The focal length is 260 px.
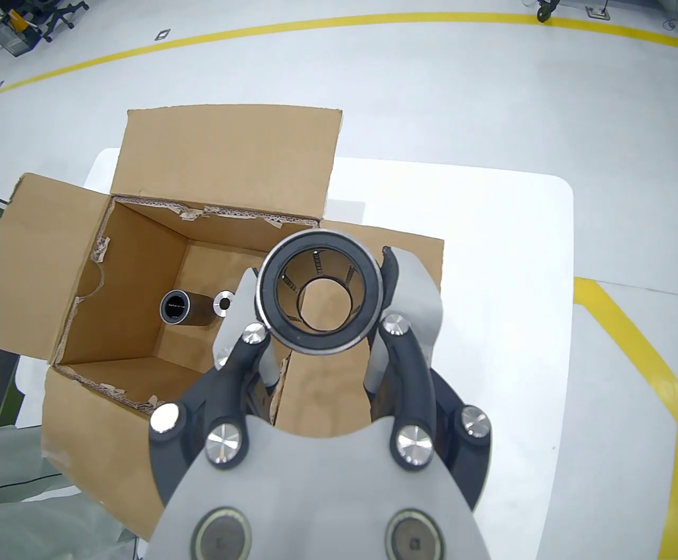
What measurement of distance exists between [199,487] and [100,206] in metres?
0.410

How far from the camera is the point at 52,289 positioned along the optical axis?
29.7 centimetres

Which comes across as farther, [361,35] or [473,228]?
[361,35]

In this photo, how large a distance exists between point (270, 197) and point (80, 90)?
282.3 centimetres

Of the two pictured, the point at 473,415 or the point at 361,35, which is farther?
the point at 361,35

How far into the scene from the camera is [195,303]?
37.3 cm

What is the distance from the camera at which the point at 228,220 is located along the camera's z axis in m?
0.311

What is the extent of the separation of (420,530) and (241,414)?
47 millimetres

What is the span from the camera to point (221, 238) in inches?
16.07

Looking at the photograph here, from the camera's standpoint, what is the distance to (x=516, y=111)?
1101 millimetres

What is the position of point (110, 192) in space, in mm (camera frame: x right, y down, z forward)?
(-292, -102, 327)

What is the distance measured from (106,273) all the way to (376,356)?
1.341 ft

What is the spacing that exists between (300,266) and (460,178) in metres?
0.401

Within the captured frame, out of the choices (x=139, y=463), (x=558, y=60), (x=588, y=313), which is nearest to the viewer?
(x=139, y=463)

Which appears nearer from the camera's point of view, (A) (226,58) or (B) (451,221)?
(B) (451,221)

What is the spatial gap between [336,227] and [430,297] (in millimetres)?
172

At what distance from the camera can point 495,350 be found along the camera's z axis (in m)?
0.337

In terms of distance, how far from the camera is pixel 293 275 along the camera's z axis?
11.2 cm

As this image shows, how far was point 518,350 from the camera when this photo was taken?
0.329 metres

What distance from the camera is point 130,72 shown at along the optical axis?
1.739 m

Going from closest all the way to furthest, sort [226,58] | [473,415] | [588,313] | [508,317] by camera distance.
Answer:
[473,415] < [508,317] < [588,313] < [226,58]

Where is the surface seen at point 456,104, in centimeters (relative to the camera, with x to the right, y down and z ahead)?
(62.1, -79.4, 116.8)

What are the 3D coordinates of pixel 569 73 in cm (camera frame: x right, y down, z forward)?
(123.2, -99.5, 112.3)
